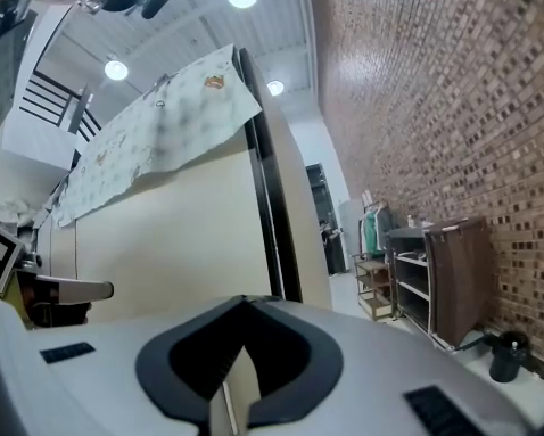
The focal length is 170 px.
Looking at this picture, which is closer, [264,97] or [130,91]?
[264,97]

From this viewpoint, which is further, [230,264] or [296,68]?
[296,68]

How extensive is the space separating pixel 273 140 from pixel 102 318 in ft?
2.542

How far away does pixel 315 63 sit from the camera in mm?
3682

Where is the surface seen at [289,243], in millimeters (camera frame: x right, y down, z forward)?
(33, 46, 317)

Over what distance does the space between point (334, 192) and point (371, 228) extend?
2229 mm

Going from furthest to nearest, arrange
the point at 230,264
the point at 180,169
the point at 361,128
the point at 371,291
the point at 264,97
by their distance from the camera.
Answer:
the point at 361,128 > the point at 371,291 > the point at 264,97 > the point at 180,169 > the point at 230,264

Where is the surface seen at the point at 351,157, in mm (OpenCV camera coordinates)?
(1892, -1391, 3835)

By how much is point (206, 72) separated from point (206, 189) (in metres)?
0.371

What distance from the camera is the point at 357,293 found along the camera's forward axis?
2.601m

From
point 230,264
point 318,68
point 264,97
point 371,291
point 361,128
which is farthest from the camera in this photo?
point 318,68

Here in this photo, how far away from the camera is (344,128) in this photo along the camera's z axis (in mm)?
3647

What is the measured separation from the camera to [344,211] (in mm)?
3826

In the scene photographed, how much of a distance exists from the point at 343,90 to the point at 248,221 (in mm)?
4033

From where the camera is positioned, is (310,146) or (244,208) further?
(310,146)

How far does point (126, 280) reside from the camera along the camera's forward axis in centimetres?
35.8

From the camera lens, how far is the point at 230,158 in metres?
0.336

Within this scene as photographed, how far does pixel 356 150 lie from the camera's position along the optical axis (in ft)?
11.182

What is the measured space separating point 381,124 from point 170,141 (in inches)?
112.61

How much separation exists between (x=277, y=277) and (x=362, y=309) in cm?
259.4

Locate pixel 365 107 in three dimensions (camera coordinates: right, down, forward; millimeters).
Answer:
(1606, -1776, 2420)

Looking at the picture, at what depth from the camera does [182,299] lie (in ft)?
1.050

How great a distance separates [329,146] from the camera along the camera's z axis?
15.705 feet
